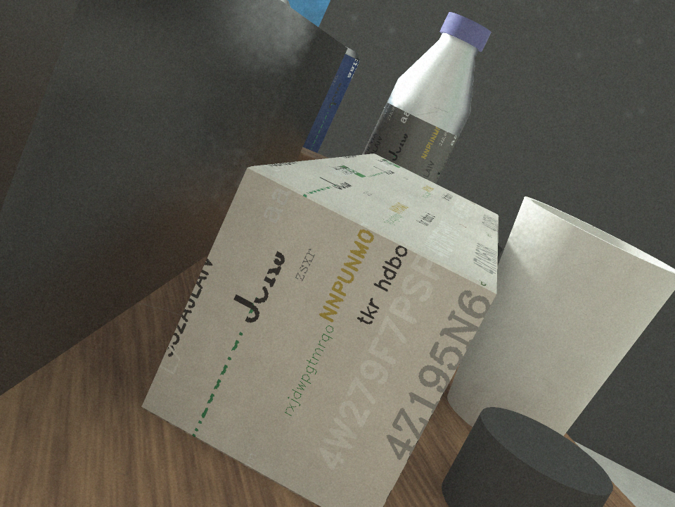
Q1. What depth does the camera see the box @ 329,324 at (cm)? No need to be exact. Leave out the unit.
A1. 21

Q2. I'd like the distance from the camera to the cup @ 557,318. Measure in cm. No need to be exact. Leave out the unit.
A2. 31

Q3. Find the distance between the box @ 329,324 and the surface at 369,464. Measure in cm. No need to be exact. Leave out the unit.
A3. 4

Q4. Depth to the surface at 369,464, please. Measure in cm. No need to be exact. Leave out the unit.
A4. 21

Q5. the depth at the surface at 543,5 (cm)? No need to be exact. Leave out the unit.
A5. 261

